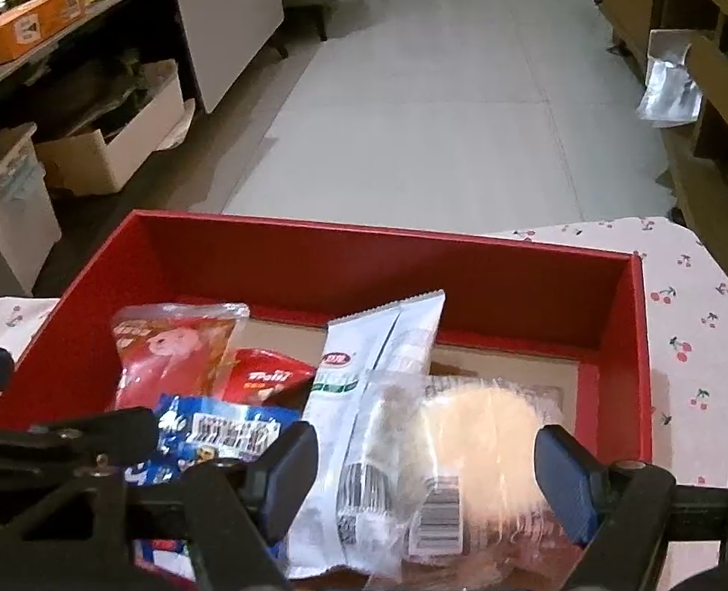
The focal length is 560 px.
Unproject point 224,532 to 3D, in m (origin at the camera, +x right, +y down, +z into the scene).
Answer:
(-0.020, 0.033, 0.072)

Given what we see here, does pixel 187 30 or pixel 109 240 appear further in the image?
pixel 187 30

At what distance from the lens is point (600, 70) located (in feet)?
3.99

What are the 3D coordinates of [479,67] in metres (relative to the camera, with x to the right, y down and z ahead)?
(0.271, -0.557, 1.260)

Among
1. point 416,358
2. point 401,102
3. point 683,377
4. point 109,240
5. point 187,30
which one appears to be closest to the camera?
point 416,358

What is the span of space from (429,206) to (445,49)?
0.72 meters

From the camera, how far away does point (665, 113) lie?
0.73m

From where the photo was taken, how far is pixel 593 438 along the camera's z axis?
24.7 cm

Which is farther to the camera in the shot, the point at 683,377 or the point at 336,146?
the point at 336,146

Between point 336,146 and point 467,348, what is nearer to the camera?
point 467,348

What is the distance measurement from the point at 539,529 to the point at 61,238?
78.7cm

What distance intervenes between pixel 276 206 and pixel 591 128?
2.052ft

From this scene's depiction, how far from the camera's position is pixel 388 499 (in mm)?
208

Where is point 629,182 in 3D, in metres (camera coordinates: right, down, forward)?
(0.446, -0.195, 0.862)

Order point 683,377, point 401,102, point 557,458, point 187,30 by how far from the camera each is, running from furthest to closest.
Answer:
point 401,102, point 187,30, point 683,377, point 557,458

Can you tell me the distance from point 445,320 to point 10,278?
1.540 ft

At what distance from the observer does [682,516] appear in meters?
0.08

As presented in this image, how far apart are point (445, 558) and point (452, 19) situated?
1.71 meters

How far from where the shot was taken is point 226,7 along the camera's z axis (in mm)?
1013

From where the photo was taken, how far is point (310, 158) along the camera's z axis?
102.0 cm

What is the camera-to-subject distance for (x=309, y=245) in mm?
289

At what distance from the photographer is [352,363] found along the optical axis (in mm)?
272

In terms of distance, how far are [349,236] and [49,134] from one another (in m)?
0.68
